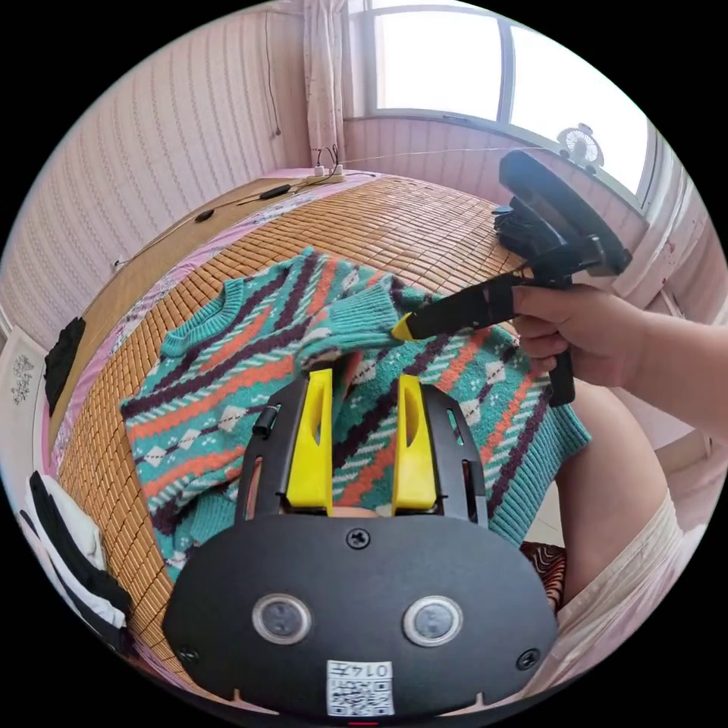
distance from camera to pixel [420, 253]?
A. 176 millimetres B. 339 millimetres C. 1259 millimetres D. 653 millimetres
D. 653 millimetres
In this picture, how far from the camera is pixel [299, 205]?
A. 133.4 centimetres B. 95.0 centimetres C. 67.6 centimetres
B. 95.0 centimetres
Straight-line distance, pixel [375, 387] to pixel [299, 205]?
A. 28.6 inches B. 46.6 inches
B. 46.6 inches
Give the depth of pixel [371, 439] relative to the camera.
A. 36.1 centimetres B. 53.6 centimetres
A. 36.1 centimetres
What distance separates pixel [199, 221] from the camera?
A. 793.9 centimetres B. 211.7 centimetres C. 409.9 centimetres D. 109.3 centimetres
D. 109.3 centimetres
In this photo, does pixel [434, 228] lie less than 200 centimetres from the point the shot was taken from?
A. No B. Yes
B. Yes
